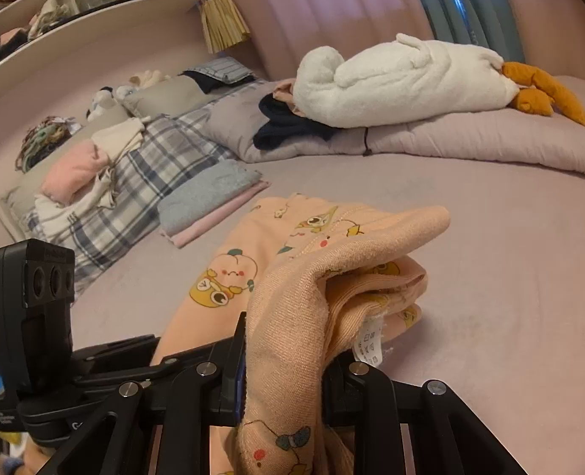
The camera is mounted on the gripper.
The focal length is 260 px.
The distance from the camera to the surface at <329, 188> comes out to 48.7 cm.
The camera is separated from the surface at <423, 255> by 26.5 cm.
The range from the camera to the surface at <432, 254> is 26.1 cm.
The distance from the camera to the surface at <225, 261> comes out to 18.2 cm.
The scene depth at the surface at <411, 393> is 6.7 cm.
The surface at <292, 329> and the surface at <441, 211> differ in depth, and the closer of them is the surface at <292, 329>.
